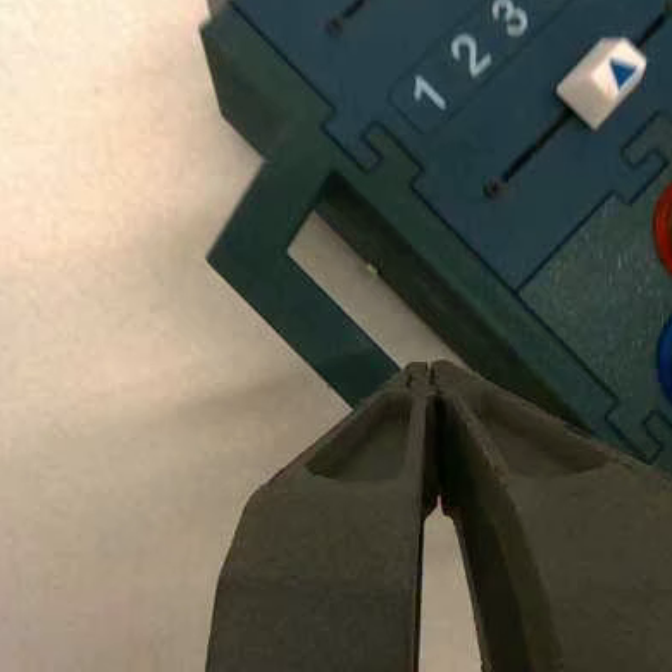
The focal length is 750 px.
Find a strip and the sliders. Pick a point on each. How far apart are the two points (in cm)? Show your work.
Strip: at (507, 14), depth ≈ 19.1 cm
Sliders: at (600, 80), depth ≈ 17.7 cm
Gap in the image plane ≈ 2.8 cm
Depth gap = 19.1 - 17.7 = 1.4 cm
Distance = sqrt(gap in the image plane^2 + depth gap^2) = sqrt(2.8^2 + 1.4^2) = 3.1 cm
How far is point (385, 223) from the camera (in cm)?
18.5
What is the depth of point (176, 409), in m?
0.253
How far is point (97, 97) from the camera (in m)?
0.257
